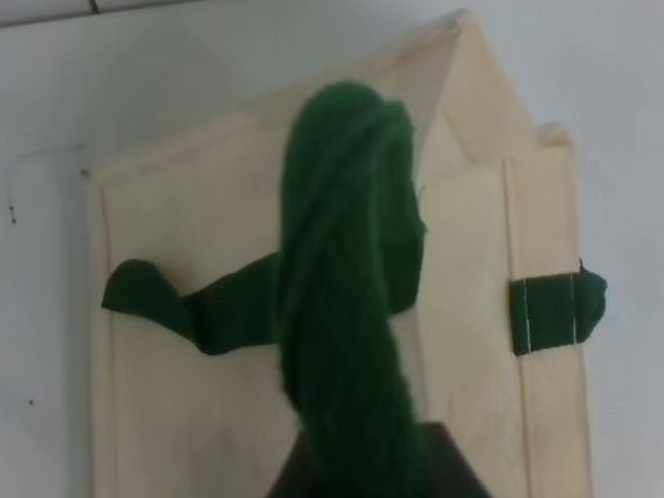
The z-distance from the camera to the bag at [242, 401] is 46.5 cm.
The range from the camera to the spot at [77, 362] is 48.1 cm.
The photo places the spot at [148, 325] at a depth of 48.1 cm.
